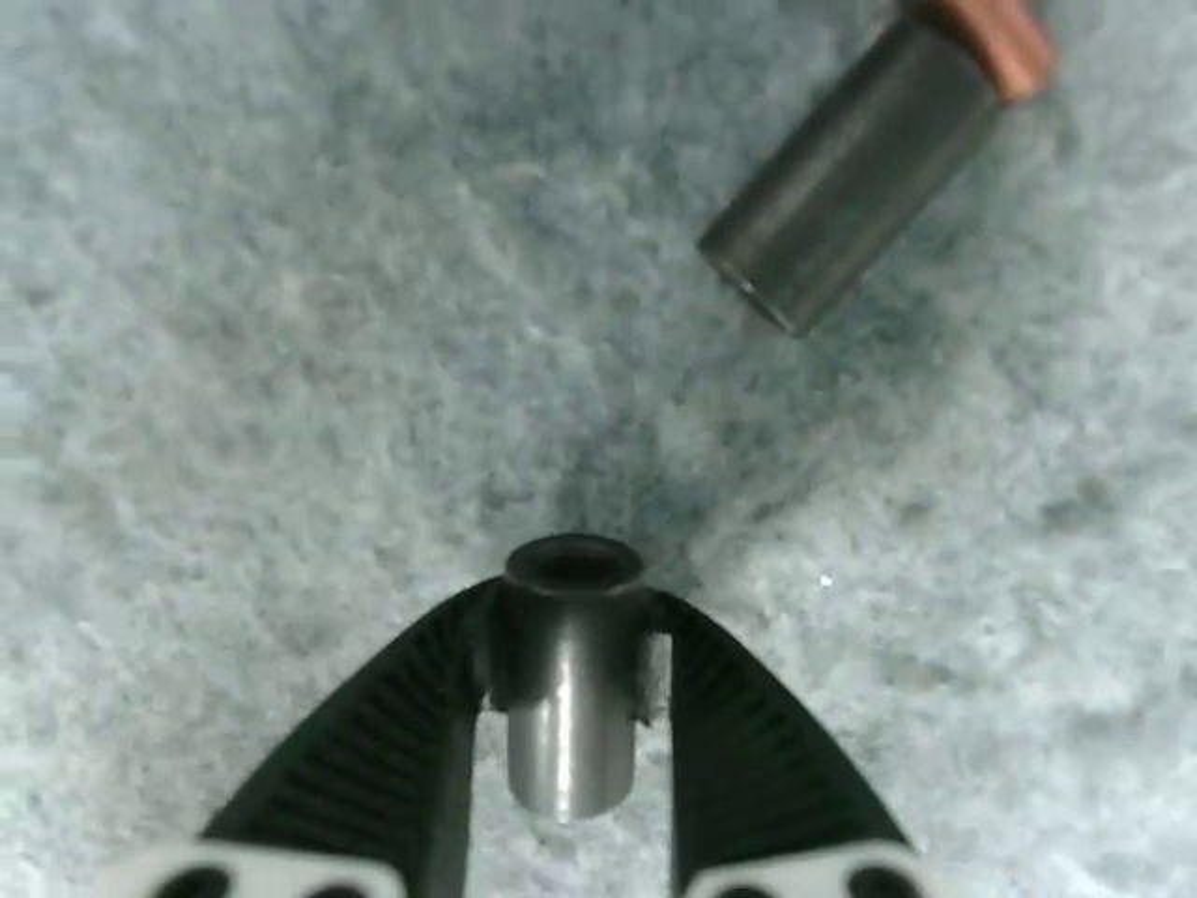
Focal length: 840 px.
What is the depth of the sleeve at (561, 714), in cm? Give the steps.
Physical size ≈ 3.7 cm
Edge pixels: (552, 817), (577, 534)
Size in pixels = √((577 - 552)² + (817 - 534)²) = 284 px
Depth = focal length · physical size / size in pixels = 840 · 3.7 / 284 = 10.9 cm
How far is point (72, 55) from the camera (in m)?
0.101
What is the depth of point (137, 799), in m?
0.134
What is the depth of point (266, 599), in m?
0.125
